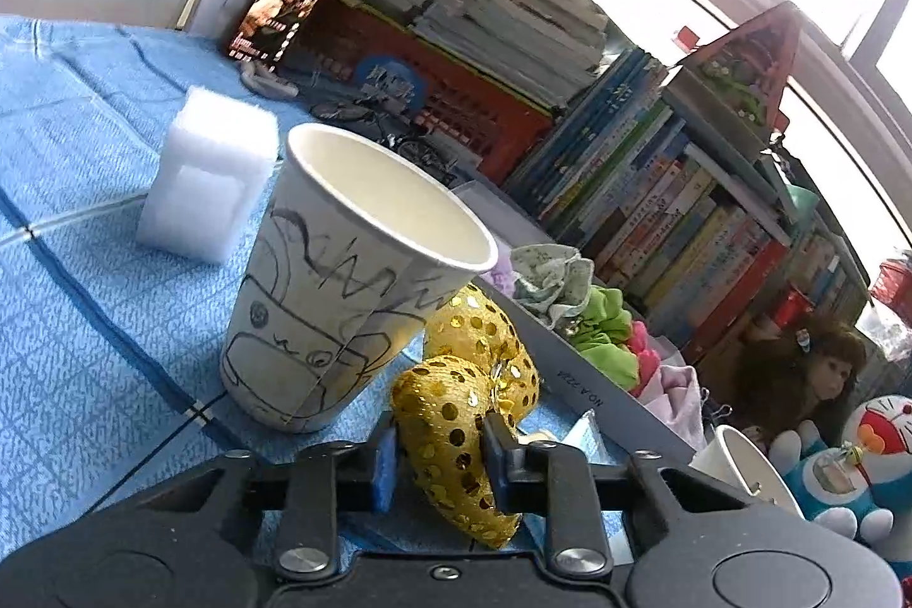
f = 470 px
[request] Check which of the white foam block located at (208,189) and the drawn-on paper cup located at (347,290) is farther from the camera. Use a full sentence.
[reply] From the camera's viewpoint, the farther of the white foam block located at (208,189) and the drawn-on paper cup located at (347,290) is the white foam block.
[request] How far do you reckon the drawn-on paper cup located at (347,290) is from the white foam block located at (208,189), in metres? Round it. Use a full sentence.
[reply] As the crow flies, the drawn-on paper cup located at (347,290) to the white foam block located at (208,189) is 0.09 m.
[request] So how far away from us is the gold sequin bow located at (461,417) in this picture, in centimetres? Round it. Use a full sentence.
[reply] Looking through the camera, the gold sequin bow located at (461,417) is about 14 cm away.
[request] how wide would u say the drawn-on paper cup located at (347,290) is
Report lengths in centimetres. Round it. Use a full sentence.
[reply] The width of the drawn-on paper cup located at (347,290) is 6 cm.
